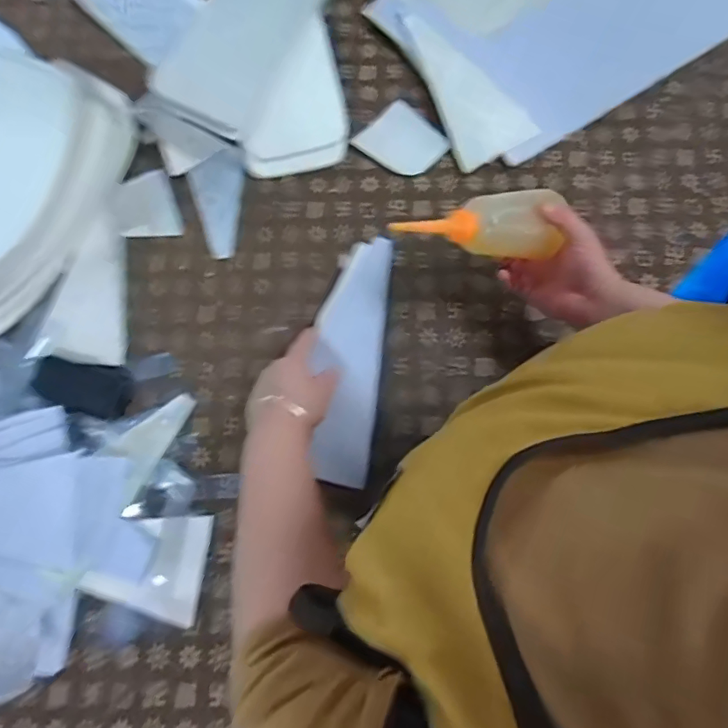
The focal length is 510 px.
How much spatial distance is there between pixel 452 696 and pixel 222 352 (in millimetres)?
475

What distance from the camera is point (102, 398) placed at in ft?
1.899

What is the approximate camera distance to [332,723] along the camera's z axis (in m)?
0.221

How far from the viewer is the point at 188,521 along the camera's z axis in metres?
0.558

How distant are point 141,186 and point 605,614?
653mm

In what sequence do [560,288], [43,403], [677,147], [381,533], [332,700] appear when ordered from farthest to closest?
[677,147], [43,403], [560,288], [381,533], [332,700]

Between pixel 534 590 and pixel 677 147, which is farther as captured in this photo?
pixel 677 147

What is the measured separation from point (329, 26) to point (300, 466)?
0.585 m

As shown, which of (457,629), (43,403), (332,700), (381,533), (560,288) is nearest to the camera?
(457,629)

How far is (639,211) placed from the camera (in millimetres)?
628

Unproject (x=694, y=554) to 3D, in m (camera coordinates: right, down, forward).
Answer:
(0.123, 0.071, 0.194)

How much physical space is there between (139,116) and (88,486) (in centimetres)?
44.6

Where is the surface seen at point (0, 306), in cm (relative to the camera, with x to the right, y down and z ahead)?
(-39.9, -6.4, 55.4)

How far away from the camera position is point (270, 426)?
0.451 meters

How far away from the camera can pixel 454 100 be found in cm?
62.4

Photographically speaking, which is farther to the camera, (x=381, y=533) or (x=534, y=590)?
(x=381, y=533)

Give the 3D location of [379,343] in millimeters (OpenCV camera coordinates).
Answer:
(18, -24, 594)

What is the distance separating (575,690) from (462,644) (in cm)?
4.1

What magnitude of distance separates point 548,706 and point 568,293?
40.8cm

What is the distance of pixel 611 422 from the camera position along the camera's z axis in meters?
0.252

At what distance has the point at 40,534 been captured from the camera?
518mm

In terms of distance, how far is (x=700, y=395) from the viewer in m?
0.243

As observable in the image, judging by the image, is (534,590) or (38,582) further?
(38,582)
